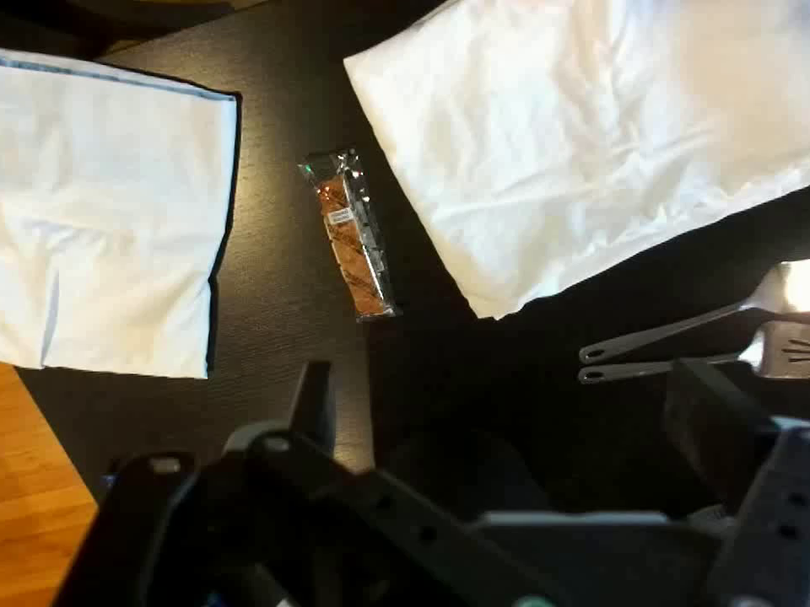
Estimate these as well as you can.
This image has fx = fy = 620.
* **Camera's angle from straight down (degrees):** 23°
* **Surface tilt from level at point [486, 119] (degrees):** 3°
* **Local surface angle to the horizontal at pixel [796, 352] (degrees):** 6°
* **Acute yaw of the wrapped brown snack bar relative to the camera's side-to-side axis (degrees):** 75°
